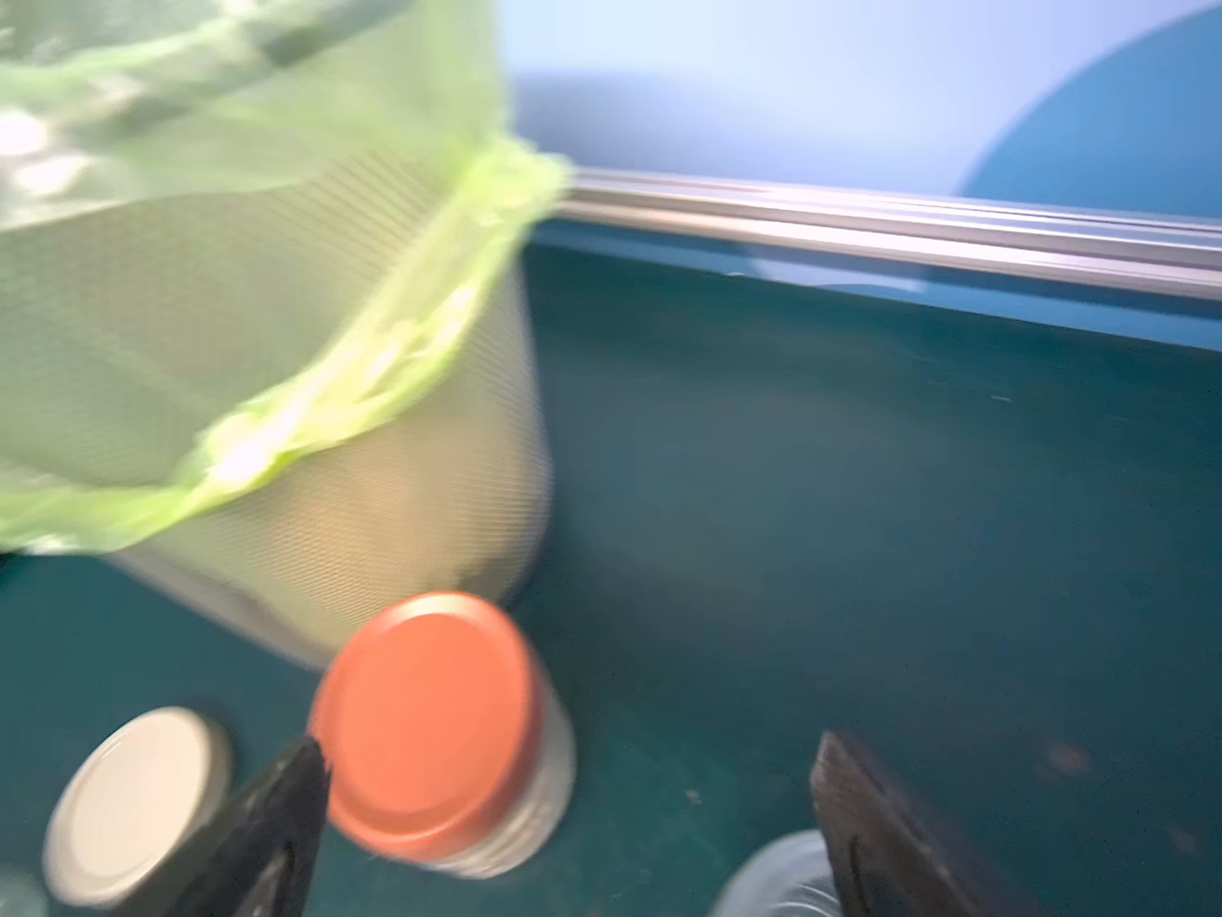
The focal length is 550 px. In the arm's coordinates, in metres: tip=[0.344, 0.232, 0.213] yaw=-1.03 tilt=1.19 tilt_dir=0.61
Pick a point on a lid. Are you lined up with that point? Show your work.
Lid: pixel (429, 706)
Going straight down, the gripper lands at: (626, 897)
Offset right in the picture ~ -0.063 m
Offset up in the picture ~ 0.043 m
Picture right, in the arm's axes = (cos(yaw), sin(yaw)) = (cos(-1.03), sin(-1.03)) = (0.515, -0.857)
Picture up, in the arm's axes = (-sin(yaw), cos(yaw)) = (0.857, 0.515)
Move = offset right * picture right + offset up * picture up = -0.063 * (0.515, -0.857) + 0.043 * (0.857, 0.515) = (0.004, 0.076) m
Target = tip + move = (0.344, 0.232) + (0.004, 0.076) = (0.348, 0.308) m
Length of the move = sqrt(0.004**2 + 0.076**2) = 0.076 m
Lined up (within 0.02 m)? 0.076 >= 0.02, so no
